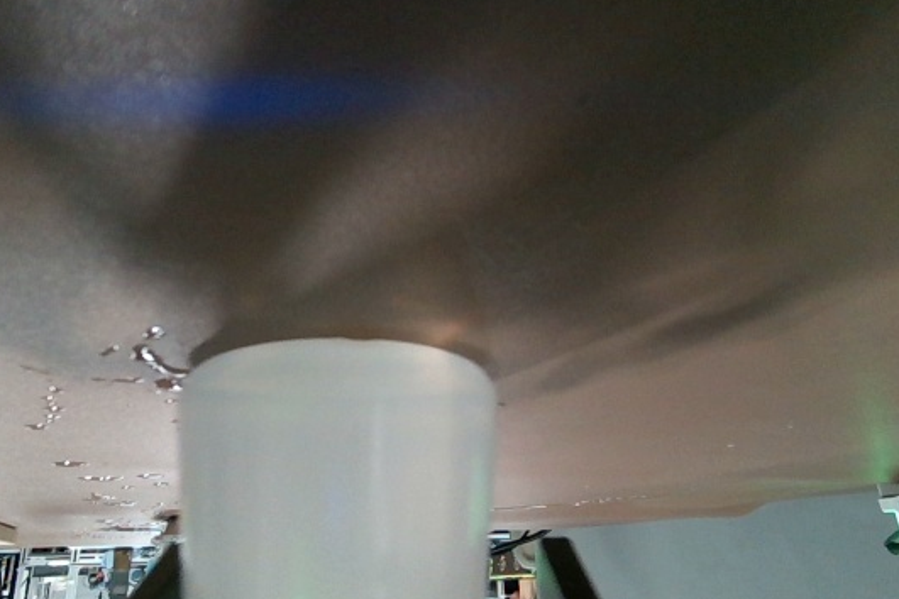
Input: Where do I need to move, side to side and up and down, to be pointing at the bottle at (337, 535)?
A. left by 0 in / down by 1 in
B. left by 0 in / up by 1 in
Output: B
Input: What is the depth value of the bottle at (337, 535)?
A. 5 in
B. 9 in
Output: A
